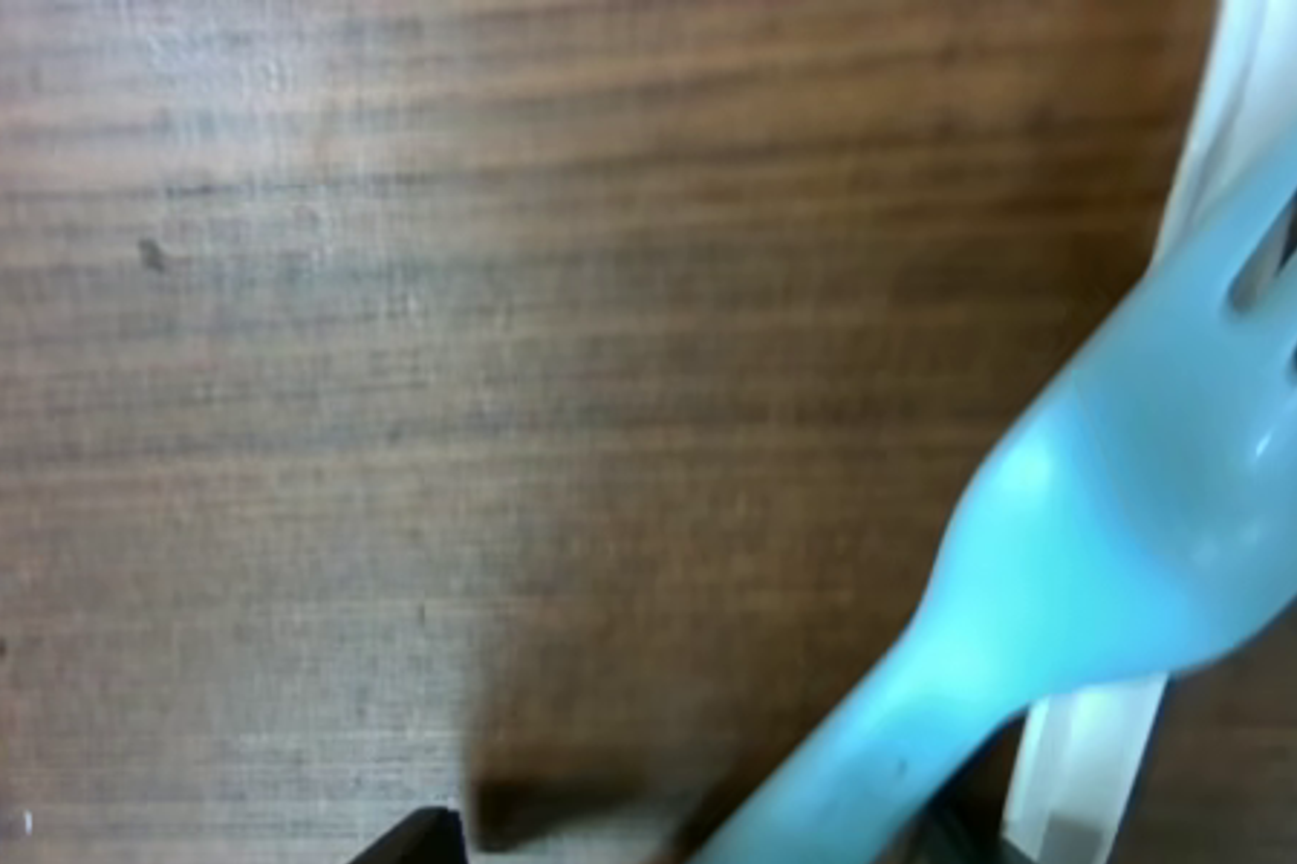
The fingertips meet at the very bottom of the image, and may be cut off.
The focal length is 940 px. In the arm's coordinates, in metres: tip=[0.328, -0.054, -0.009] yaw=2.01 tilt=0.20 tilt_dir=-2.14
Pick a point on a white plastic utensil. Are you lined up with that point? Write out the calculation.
White plastic utensil: pixel (1185, 475)
Where the gripper would land: (694, 854)
Gap right in the image ≈ 0.039 m
Gap up in the image ≈ 0.043 m
Image right, in the arm's axes = (cos(yaw), sin(yaw)) = (cos(2.01), sin(2.01)) = (-0.425, 0.905)
Image up, in the arm's axes = (-sin(yaw), cos(yaw)) = (-0.905, -0.425)
Move = gap right × image right + gap up × image up = 0.039 × (-0.425, 0.905) + 0.043 × (-0.905, -0.425) = (-0.055, 0.017) m
Goal = tip + move = (0.328, -0.054) + (-0.055, 0.017) = (0.273, -0.037) m
Distance to move = √((-0.055)² + 0.017²) = 0.058 m
Lined up (within 0.02 m)? 0.058 ≥ 0.02, so no
